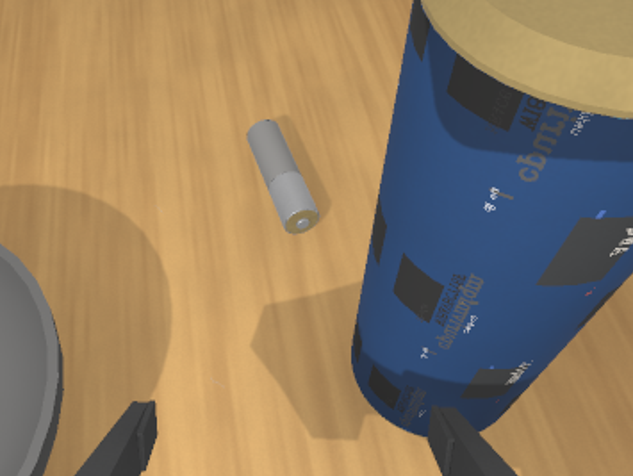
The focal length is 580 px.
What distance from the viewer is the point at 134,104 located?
266 millimetres

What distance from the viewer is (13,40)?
0.963 feet

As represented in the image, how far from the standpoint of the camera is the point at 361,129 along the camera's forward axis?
0.258 metres

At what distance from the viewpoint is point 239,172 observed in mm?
242

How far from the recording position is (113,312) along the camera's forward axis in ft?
0.658

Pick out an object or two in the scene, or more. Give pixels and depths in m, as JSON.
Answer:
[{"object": "can", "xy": [567, 118], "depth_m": 0.075}, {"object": "battery", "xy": [282, 177], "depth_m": 0.222}]

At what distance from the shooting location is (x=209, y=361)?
0.625 feet

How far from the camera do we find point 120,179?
23.9 centimetres

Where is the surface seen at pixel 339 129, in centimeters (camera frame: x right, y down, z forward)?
(0.9, -4.6, 25.8)

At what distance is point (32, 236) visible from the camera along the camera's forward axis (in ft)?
0.723

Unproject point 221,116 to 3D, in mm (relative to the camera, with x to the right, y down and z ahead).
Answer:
(-43, -54, 262)
